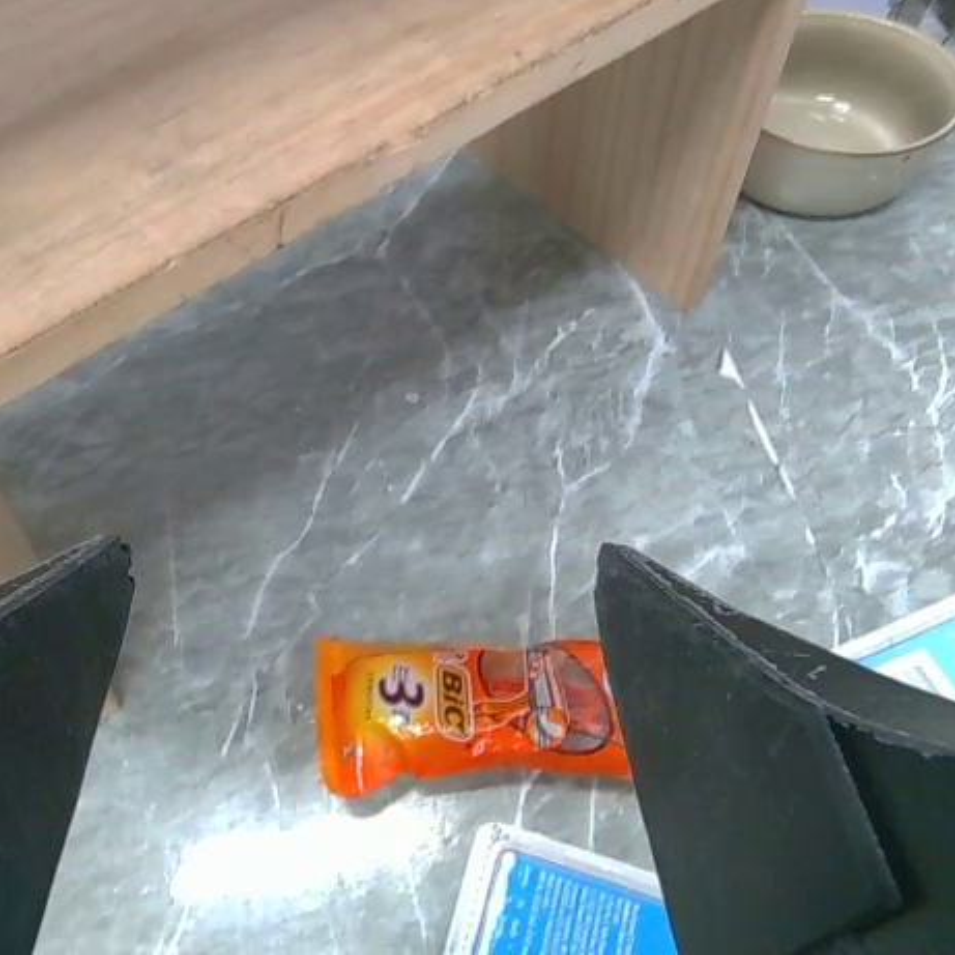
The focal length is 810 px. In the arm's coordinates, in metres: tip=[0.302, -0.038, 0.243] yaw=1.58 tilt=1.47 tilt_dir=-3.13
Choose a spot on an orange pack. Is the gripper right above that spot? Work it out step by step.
Orange pack: at (417, 711)
Spot straight below the gripper: (418, 810)
Error right in the picture: about 0.001 m
Error up in the picture: about 0.032 m
Picture right, in the arm's axes = (cos(yaw), sin(yaw)) = (cos(1.58), sin(1.58)) = (-0.009, 1.000)
Picture up, in the arm's axes = (-sin(yaw), cos(yaw)) = (-1.000, -0.009)
Move = error right * picture right + error up * picture up = 0.001 * (-0.009, 1.000) + 0.032 * (-1.000, -0.009) = (-0.032, 0.001) m
New position = tip + move = (0.302, -0.038) + (-0.032, 0.001) = (0.270, -0.037) m
Distance to move = sqrt((-0.032)^2 + 0.001^2) = 0.032 m
Lined up (within 0.02 m)? 0.032 >= 0.02, so no
